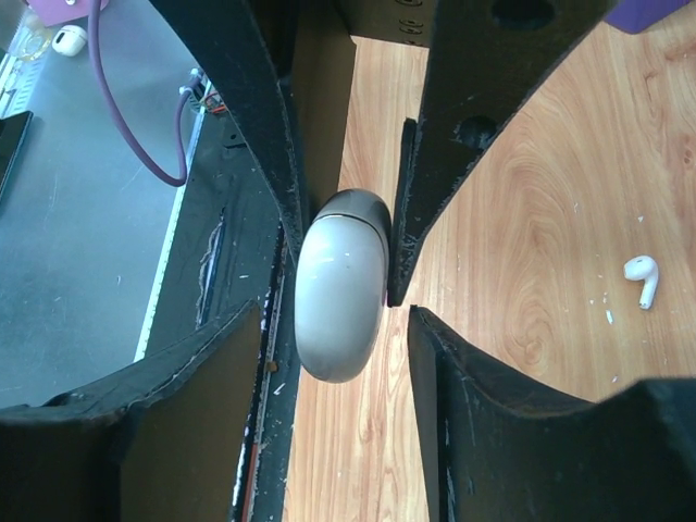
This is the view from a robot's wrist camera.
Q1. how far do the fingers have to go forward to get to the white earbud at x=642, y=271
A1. 0.094 m along the approach axis.

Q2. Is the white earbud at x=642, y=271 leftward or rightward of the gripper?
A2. Right.

